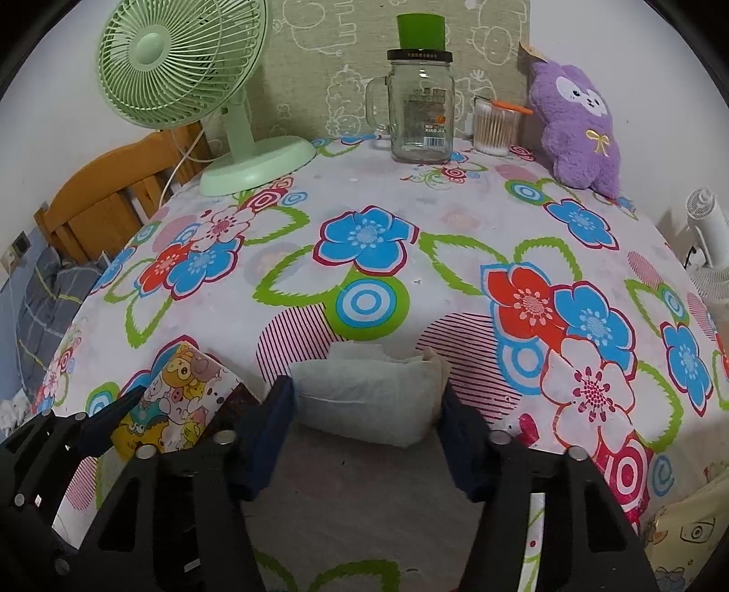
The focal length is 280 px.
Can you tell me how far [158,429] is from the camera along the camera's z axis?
0.307 ft

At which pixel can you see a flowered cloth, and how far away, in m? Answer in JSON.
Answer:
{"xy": [364, 254], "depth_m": 0.190}

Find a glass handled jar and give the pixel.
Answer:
[419,109]

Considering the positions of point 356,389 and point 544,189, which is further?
point 544,189

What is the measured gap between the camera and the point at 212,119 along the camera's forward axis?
36.7 centimetres

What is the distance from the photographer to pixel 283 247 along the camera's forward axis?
0.206m

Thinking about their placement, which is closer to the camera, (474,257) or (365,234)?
(474,257)

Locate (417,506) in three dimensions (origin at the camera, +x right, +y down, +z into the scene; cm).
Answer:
(2.2, 7.9, 9.2)

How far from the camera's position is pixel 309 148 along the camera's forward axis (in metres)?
0.333

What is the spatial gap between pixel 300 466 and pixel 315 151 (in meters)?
0.378

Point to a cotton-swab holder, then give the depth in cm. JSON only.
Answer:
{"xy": [494, 127], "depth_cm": 28.5}

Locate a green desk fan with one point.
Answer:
[182,77]

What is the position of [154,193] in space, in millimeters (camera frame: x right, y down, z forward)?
(-456, -260, 450)

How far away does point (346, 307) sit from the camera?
0.161m

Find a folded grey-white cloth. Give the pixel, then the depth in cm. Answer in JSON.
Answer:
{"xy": [364, 401], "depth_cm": 9.8}

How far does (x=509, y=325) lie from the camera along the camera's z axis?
0.142 m

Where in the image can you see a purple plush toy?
(579, 122)

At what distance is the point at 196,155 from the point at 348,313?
47.2cm

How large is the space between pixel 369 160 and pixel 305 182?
87mm

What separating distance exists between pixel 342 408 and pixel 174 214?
342 mm

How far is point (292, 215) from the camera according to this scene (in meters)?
0.236

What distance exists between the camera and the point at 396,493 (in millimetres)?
97

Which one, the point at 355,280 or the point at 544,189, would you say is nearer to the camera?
the point at 355,280
